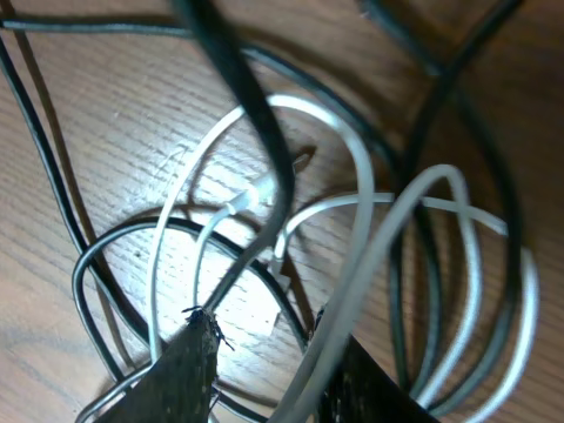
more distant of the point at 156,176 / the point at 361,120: point at 156,176
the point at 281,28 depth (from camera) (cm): 11.9
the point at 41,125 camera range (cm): 14.7
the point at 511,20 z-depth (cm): 10.8
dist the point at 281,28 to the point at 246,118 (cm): 3.0
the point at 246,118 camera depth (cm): 13.0
